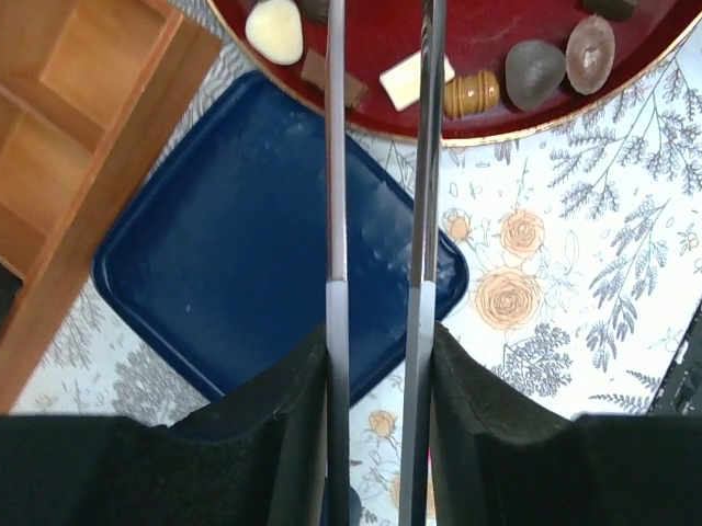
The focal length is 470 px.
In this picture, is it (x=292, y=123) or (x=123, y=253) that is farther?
(x=123, y=253)

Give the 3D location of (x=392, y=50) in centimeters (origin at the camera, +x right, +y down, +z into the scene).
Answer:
(2.4, -12.1, 26.7)

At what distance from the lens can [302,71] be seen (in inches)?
10.30

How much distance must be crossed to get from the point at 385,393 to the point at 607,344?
0.468ft

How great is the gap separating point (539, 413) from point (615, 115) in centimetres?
24.3

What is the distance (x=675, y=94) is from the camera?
0.816 feet

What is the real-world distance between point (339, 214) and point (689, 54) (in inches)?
9.82

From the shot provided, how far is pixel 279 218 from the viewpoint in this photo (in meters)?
0.299

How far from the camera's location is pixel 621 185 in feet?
0.857

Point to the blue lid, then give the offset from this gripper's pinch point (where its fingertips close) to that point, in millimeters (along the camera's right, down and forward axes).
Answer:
(250, 263), offset (-73, -20, 159)

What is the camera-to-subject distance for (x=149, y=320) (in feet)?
1.072

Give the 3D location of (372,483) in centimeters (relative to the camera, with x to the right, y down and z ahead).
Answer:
(1.5, 15.1, 32.0)

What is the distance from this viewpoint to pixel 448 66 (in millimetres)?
249

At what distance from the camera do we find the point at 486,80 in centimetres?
24.8

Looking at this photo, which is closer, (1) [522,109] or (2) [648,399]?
(1) [522,109]

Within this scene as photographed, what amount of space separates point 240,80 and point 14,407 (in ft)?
0.943

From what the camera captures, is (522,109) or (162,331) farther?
(162,331)

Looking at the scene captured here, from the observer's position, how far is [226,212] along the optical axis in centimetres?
30.4
